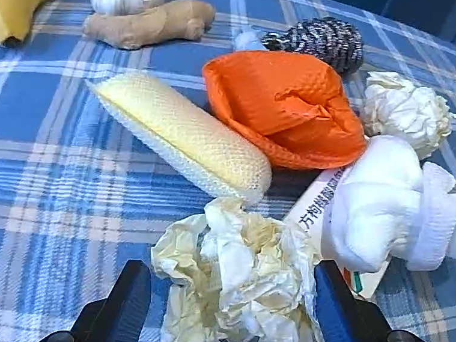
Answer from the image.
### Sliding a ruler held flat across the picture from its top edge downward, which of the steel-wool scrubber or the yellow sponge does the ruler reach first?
the steel-wool scrubber

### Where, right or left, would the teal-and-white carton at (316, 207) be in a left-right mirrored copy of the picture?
left

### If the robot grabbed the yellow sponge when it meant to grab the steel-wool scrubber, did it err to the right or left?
left

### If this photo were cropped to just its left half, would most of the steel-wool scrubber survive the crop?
no

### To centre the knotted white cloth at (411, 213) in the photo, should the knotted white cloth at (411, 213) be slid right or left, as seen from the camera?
left

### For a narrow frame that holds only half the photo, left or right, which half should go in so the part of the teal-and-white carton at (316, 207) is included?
right

